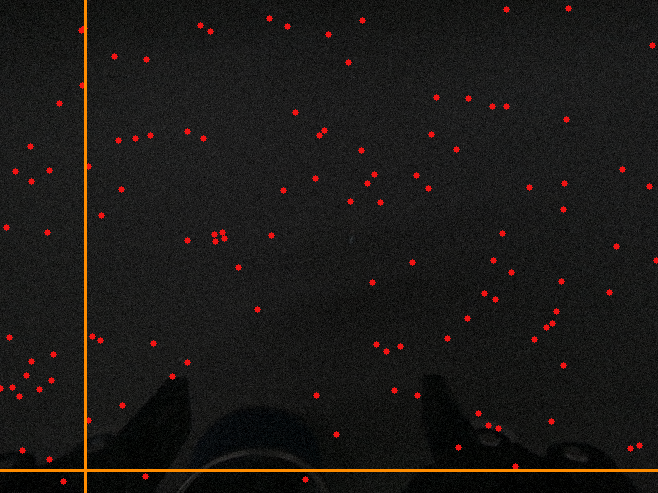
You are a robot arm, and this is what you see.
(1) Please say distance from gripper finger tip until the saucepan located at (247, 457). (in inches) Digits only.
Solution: 12.0
